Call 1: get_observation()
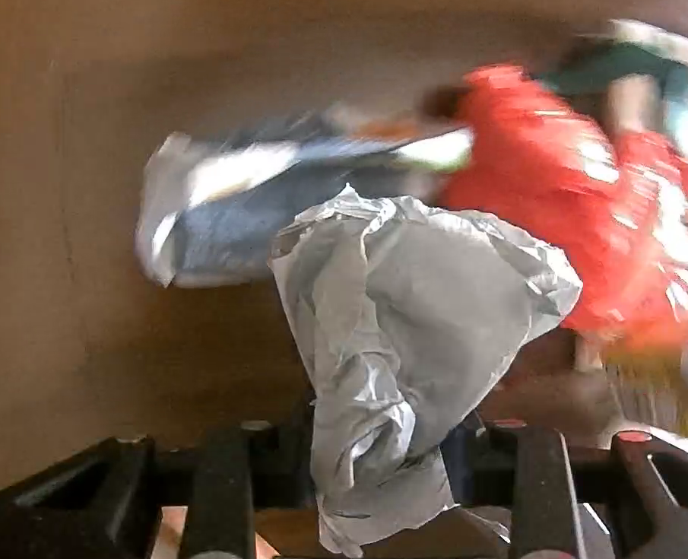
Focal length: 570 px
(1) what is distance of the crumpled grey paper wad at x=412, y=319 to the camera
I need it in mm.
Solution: about 109 mm
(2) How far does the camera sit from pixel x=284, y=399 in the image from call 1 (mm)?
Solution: about 247 mm
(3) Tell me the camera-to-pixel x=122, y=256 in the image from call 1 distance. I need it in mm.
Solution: about 221 mm
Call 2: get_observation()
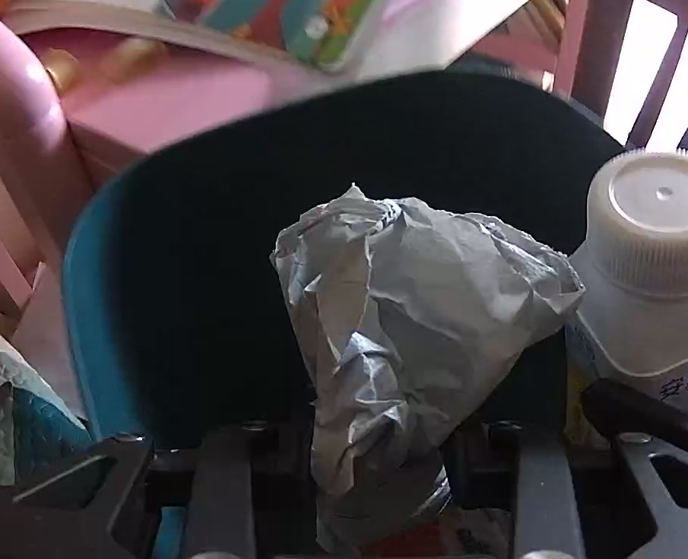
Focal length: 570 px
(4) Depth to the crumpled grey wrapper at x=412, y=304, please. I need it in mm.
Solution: about 109 mm
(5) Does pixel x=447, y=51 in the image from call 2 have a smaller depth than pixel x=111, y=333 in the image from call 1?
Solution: no
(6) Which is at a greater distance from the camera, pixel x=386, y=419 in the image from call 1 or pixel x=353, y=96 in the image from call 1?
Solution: pixel x=353, y=96 in the image from call 1
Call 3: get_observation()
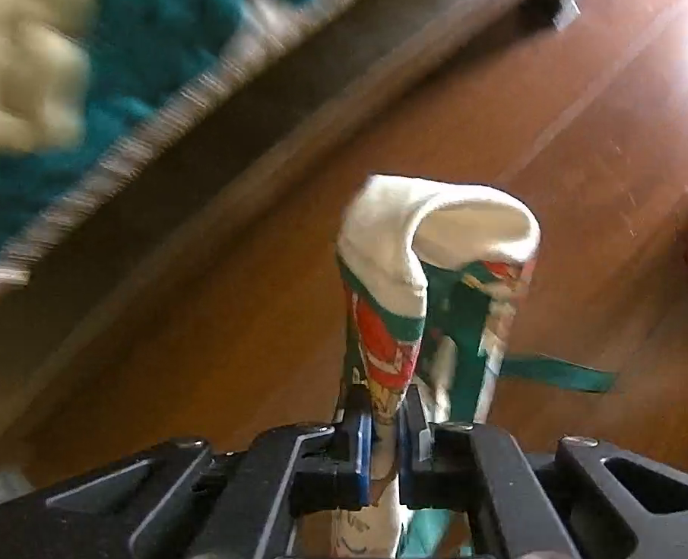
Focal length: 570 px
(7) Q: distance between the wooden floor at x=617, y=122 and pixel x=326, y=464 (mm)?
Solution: about 379 mm
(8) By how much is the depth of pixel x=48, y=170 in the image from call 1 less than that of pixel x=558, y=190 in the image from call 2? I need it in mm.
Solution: 47 mm
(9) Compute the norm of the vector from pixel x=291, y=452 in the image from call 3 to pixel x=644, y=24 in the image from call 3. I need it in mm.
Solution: about 478 mm
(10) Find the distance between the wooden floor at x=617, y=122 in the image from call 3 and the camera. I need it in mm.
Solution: about 377 mm
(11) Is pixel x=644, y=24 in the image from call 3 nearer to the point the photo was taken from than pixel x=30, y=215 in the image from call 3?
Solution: no
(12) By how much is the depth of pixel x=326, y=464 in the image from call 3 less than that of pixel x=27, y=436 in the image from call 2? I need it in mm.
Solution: 428 mm
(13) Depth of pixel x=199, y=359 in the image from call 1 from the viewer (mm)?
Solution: about 235 mm
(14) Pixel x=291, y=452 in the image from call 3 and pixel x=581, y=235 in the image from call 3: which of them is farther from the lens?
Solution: pixel x=581, y=235 in the image from call 3
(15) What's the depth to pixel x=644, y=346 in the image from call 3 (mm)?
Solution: about 330 mm
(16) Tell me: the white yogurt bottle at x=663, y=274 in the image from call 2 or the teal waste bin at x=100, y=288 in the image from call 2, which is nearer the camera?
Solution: the white yogurt bottle
